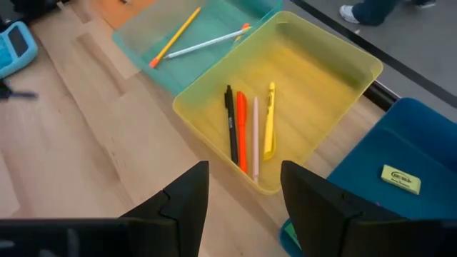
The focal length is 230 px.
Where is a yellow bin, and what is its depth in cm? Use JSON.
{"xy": [323, 71], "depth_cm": 41.0}
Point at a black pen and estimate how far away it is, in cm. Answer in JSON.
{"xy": [229, 96], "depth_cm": 39.4}
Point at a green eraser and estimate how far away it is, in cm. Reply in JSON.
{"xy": [394, 175], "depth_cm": 31.8}
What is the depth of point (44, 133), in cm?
39.7
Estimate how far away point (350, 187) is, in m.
0.322
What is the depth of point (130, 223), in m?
0.034
